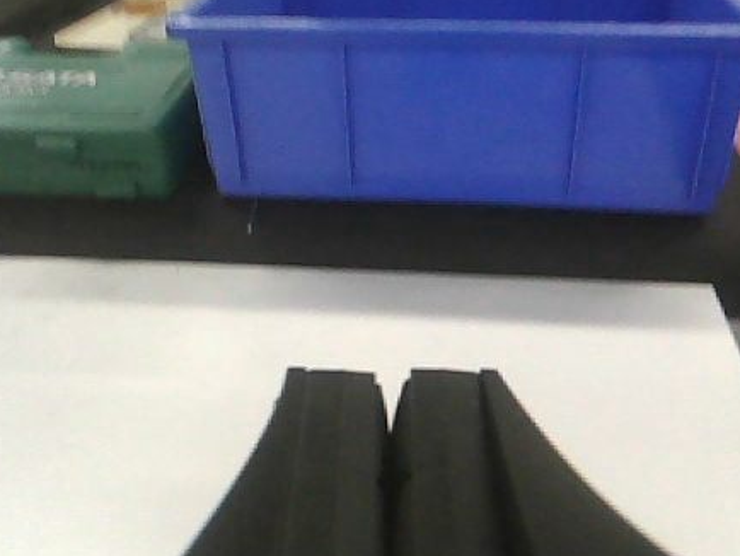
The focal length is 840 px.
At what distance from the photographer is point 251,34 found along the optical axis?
67.4 centimetres

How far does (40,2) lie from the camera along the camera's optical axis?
3.963ft

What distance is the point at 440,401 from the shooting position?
111 millimetres

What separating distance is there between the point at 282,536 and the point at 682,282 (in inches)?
26.25

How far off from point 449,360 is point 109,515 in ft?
0.82

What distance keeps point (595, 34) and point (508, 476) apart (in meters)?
0.59

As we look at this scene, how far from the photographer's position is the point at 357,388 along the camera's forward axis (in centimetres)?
11.3

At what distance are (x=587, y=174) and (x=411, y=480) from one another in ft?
2.11

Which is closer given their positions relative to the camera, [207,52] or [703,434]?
[703,434]

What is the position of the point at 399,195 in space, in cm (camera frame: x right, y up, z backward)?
(2.6, 7.4, -74.8)

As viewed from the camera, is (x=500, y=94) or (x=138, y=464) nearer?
(x=138, y=464)

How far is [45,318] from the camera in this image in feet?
2.28

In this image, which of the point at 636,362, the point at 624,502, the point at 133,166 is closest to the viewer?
the point at 624,502

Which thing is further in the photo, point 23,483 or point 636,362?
point 636,362

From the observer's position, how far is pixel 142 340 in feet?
2.19

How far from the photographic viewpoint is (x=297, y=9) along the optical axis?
0.99 m

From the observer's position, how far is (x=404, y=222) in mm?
745

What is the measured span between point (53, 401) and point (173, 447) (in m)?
0.10

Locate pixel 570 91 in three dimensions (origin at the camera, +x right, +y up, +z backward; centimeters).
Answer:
(16.0, 15.0, -66.5)

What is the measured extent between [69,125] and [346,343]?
0.32m

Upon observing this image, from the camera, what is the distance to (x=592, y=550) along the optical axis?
0.08 metres

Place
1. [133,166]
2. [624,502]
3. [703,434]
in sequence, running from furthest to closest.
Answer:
[133,166] > [703,434] > [624,502]

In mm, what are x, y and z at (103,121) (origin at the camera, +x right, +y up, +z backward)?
(-237, 139, -754)
